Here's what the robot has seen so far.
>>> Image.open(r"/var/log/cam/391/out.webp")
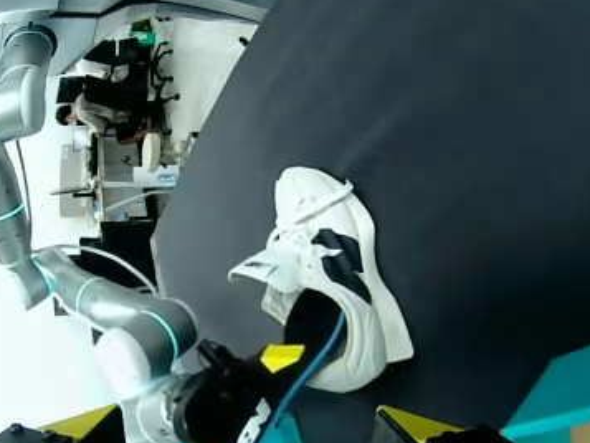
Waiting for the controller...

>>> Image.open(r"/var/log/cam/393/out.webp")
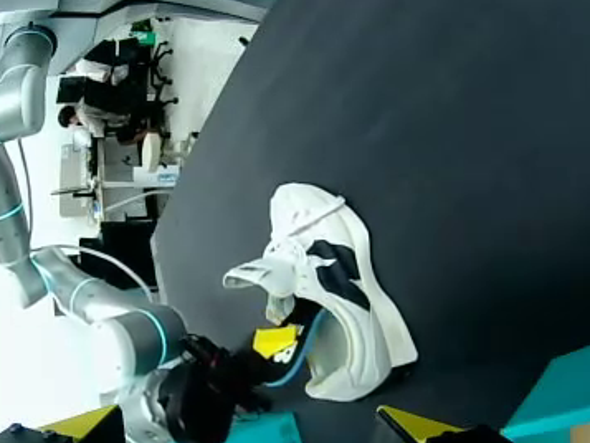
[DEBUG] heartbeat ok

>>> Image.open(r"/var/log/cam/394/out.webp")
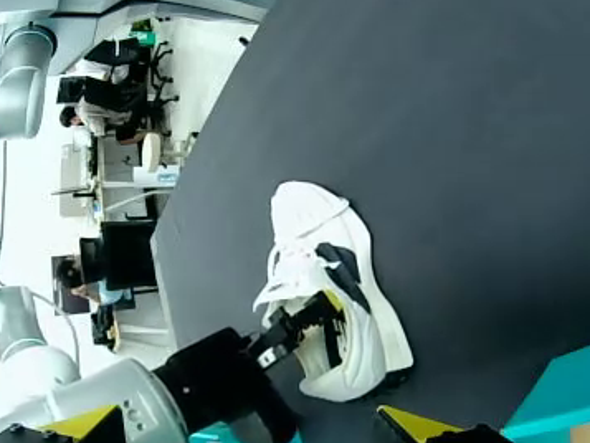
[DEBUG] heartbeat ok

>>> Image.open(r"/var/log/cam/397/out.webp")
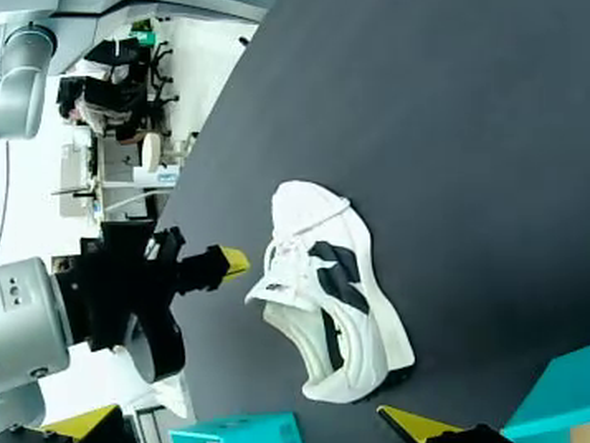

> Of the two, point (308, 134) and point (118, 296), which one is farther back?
point (308, 134)
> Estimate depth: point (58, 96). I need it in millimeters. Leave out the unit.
3400
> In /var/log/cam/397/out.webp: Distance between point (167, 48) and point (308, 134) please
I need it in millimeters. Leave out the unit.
4083
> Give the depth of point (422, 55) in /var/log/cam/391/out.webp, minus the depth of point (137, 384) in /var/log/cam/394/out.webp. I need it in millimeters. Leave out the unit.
143
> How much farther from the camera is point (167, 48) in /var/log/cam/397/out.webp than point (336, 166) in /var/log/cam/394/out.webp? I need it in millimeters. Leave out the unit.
3254
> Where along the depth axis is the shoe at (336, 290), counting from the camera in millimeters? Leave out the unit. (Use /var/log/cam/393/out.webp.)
350
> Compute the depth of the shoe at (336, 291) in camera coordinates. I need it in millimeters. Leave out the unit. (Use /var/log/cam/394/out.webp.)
356
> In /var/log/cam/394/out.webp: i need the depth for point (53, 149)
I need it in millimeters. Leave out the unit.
3337
